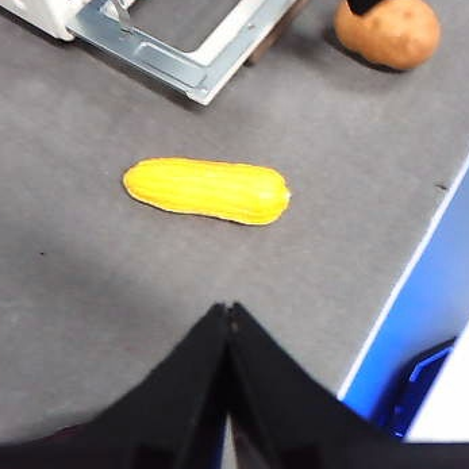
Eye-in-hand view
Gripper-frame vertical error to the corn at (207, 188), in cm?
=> 8.5 cm down.
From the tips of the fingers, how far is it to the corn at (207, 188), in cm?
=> 34.9 cm.
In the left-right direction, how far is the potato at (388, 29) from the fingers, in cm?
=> 13.4 cm right.
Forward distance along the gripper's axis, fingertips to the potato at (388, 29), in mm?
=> 425 mm.
